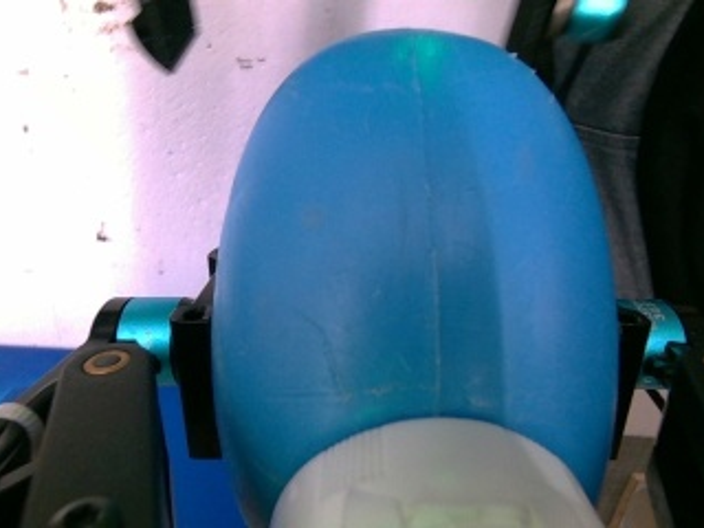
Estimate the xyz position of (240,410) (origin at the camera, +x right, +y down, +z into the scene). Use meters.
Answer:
(-0.016, 0.021, 0.068)

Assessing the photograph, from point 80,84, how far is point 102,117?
0.81 inches

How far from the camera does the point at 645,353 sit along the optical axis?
0.277 feet

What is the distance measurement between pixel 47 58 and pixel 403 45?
273mm

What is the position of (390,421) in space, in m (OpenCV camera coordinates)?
(0.005, 0.020, 0.062)

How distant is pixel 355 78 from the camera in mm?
75

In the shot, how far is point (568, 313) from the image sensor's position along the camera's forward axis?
0.066 meters

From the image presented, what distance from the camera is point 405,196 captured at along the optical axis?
0.220ft

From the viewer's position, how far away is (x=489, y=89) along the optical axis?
2.90 inches

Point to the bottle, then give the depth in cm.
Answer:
(405, 254), 6.6 cm

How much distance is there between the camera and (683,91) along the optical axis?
1.068 feet

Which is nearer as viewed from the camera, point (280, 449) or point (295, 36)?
point (280, 449)

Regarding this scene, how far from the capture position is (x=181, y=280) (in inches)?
12.56

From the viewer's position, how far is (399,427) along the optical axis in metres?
0.060

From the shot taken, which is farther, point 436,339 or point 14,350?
point 14,350

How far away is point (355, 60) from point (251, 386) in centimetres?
5.3

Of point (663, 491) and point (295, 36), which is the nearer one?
point (663, 491)

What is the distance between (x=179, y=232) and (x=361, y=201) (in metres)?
0.265
